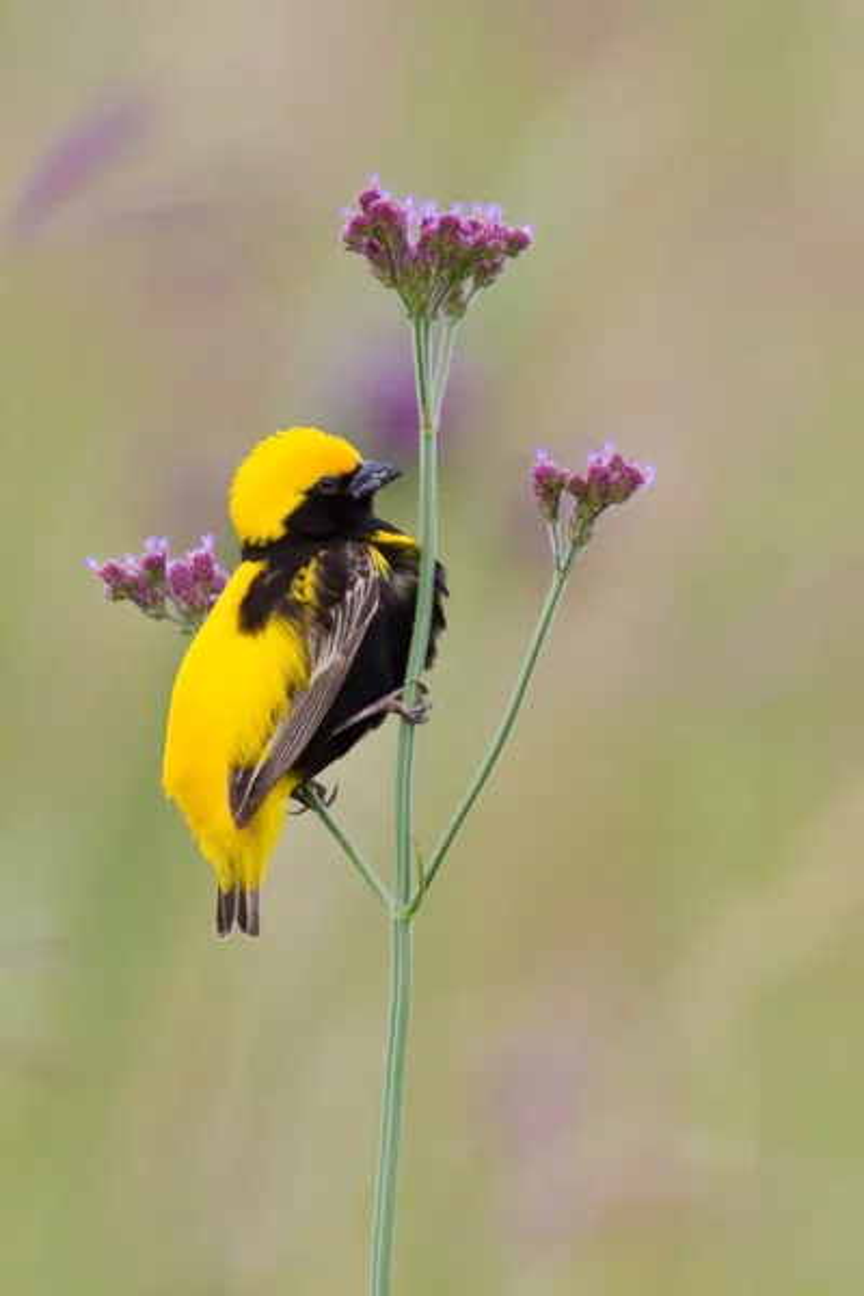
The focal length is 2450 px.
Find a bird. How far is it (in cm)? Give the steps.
Position in the image: (292, 653)
Endpoints: (219, 934), (353, 446)
Span in pixels = √((353 − 219)² + (934 − 446)²) = 506 px
Physical span ≈ 9.6 cm
Distance = focal length × physical span / span in pixels = 2450 × 9.6 / 506 = 46.5 cm
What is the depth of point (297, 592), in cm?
47.2
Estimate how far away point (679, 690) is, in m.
0.63
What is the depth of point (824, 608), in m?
0.63
